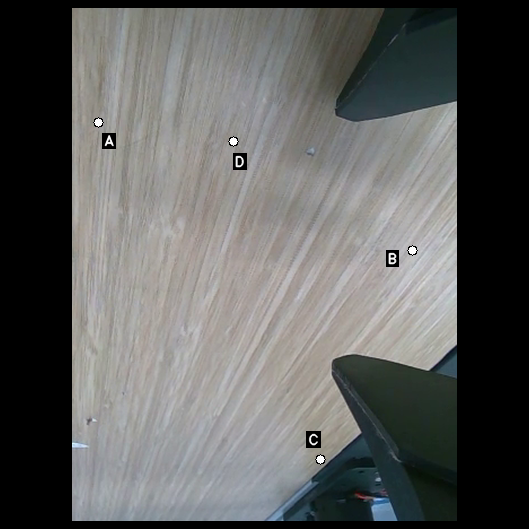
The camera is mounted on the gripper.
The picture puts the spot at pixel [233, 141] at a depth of 15 cm.
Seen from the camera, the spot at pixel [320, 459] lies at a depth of 42 cm.
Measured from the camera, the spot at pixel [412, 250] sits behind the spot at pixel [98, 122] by 6 cm.
